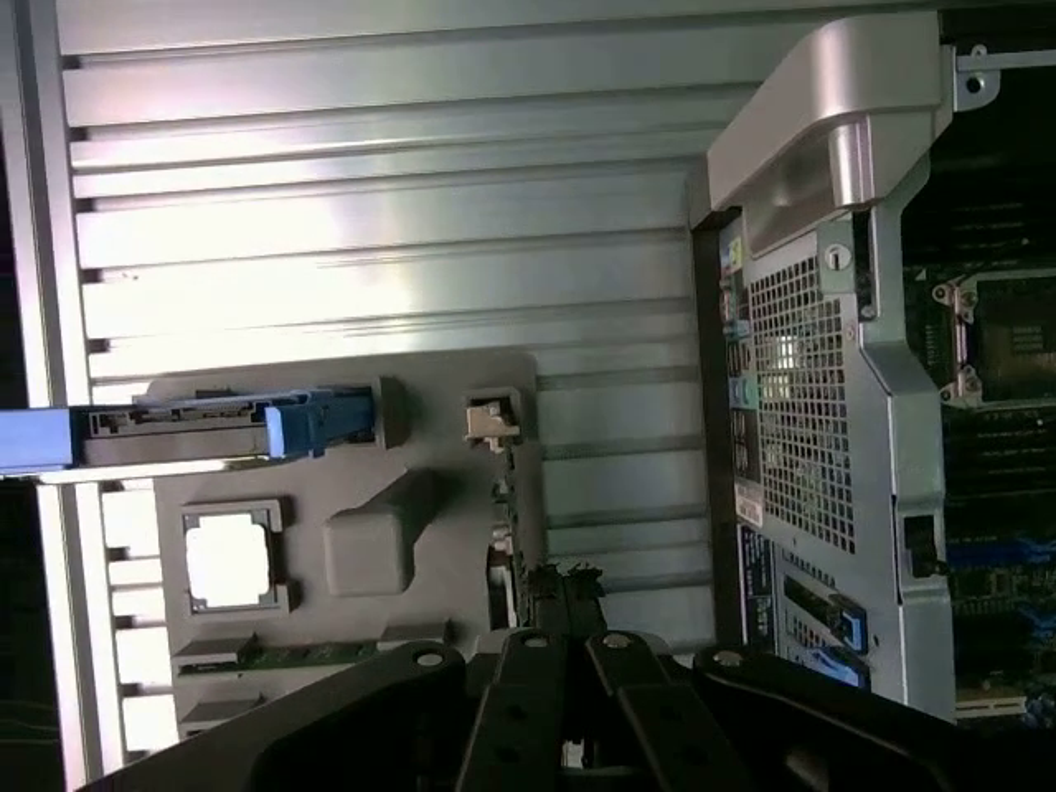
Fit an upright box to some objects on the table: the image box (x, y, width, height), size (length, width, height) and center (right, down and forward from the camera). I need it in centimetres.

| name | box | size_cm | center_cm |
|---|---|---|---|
| silver computer case | [688, 13, 269, 706] | [25.4, 4.5, 16.6] | [12.4, 0.7, 28.6] |

